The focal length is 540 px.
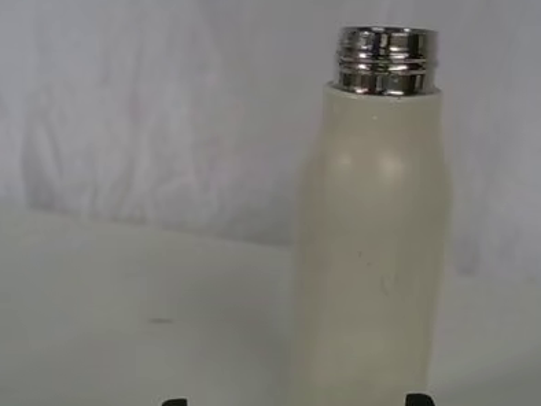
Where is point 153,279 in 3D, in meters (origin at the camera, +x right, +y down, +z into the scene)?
(-0.113, 0.074, 0.521)

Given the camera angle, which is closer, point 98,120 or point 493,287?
point 493,287

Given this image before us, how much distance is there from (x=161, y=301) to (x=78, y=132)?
0.313 meters

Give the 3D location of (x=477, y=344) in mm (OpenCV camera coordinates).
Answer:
(164, 113, 420)

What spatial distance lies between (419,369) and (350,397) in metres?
0.034

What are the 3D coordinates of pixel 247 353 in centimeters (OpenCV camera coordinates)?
(-1.7, 11.5, 40.6)

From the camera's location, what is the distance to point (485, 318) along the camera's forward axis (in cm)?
45.6

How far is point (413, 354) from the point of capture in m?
0.238

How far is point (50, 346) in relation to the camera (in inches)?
16.29

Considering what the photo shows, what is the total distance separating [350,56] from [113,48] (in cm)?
48.9

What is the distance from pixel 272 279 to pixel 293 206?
0.123 meters

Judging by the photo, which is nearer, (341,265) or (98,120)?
(341,265)

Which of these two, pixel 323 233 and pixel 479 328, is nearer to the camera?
pixel 323 233

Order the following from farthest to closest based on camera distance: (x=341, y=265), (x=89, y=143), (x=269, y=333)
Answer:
(x=89, y=143) > (x=269, y=333) > (x=341, y=265)

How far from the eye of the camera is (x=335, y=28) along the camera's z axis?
0.536m

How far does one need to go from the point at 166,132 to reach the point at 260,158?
0.398 feet

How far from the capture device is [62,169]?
725mm

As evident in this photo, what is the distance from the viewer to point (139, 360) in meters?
0.398

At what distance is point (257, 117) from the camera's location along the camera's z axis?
60.0 centimetres

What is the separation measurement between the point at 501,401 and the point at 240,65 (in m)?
0.409

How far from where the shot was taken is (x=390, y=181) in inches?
8.29

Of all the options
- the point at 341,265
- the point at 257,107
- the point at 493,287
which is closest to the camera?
the point at 341,265

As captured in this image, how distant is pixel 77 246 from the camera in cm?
58.9
